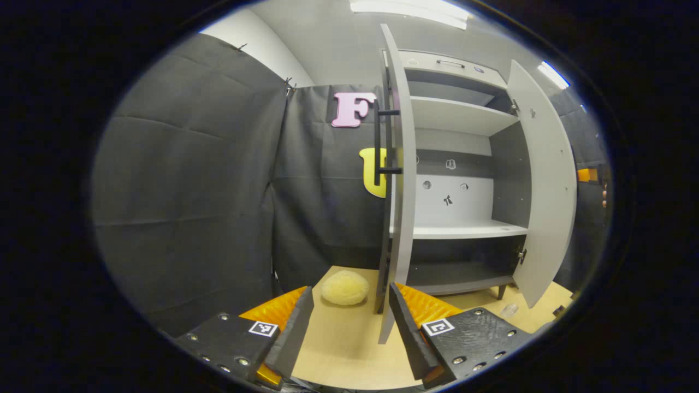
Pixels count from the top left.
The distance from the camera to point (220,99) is 50.0 centimeters.
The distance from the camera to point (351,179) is 90.6 centimeters.
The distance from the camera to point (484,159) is 62.5 centimeters.
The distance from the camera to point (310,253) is 95.3 centimeters.
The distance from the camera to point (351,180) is 90.6 centimeters.
